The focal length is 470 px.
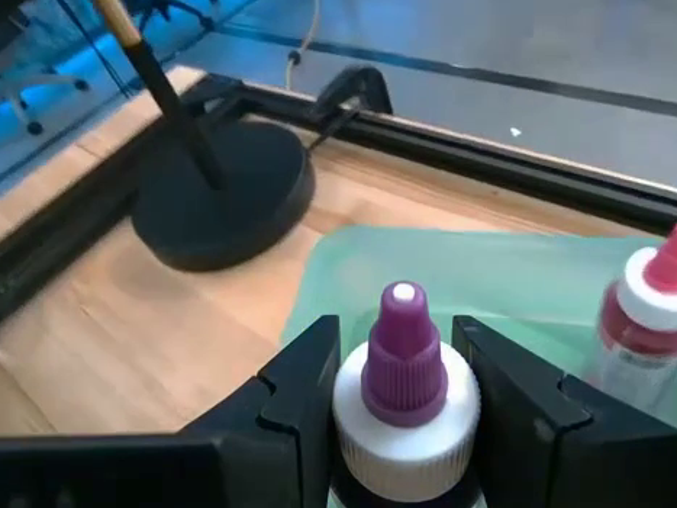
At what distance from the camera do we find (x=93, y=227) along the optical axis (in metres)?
0.416

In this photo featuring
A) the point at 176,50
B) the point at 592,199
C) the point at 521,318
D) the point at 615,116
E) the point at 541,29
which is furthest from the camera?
the point at 176,50

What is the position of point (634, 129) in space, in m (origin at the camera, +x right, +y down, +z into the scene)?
(0.933, -0.391, 1.441)

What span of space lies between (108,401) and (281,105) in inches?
11.66

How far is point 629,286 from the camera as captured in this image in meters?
0.162

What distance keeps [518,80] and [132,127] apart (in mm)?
1612

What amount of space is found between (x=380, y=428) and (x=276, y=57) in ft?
8.365

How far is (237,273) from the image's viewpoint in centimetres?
35.3

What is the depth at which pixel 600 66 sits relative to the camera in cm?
168.2

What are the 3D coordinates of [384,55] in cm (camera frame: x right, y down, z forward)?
(21.2, -90.1, 212.9)

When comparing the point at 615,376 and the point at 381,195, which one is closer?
the point at 615,376

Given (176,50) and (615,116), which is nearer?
(615,116)

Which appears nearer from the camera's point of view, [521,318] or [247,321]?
[521,318]

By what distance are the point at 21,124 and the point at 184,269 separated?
9.062ft

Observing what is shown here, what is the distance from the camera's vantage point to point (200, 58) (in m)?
2.609

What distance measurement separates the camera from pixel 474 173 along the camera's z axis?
348 mm

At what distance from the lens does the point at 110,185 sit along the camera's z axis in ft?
1.463

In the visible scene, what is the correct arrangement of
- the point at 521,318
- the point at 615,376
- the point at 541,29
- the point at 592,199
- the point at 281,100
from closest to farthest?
the point at 615,376 < the point at 521,318 < the point at 592,199 < the point at 281,100 < the point at 541,29

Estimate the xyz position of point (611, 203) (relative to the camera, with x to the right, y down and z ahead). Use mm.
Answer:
(173, -32, 291)

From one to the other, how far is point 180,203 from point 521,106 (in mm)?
1573

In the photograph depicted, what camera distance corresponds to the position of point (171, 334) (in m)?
0.333

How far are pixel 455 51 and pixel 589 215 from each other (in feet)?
6.301

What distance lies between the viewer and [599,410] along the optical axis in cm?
6.1
